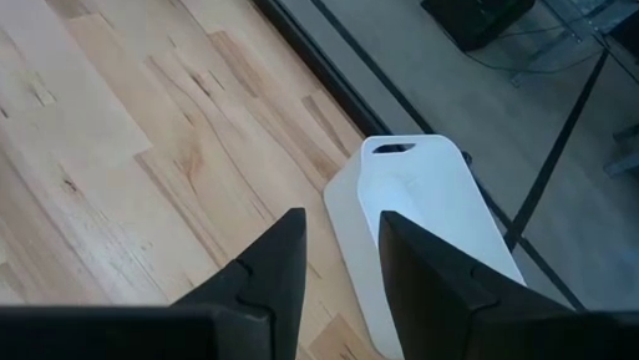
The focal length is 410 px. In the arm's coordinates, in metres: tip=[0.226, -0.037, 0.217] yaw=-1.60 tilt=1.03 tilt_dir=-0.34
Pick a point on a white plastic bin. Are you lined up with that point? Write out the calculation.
White plastic bin: at (414, 181)
Where the gripper would land if lowered vertically: (164, 350)
Gap right in the picture ≈ 0.241 m
Gap up in the picture ≈ 0.191 m
Picture right, in the arm's axes = (cos(yaw), sin(yaw)) = (cos(-1.60), sin(-1.60)) = (-0.029, -1.000)
Picture up, in the arm's axes = (-sin(yaw), cos(yaw)) = (1.000, -0.029)
Move = gap right × picture right + gap up × picture up = 0.241 × (-0.029, -1.000) + 0.191 × (1.000, -0.029) = (0.184, -0.247) m
Goal = tip + move = (0.226, -0.037) + (0.184, -0.247) = (0.410, -0.284) m
Length of the move = √(0.184² + (-0.247)²) = 0.308 m
Lined up (within 0.02 m)? 0.308 ≥ 0.02, so no
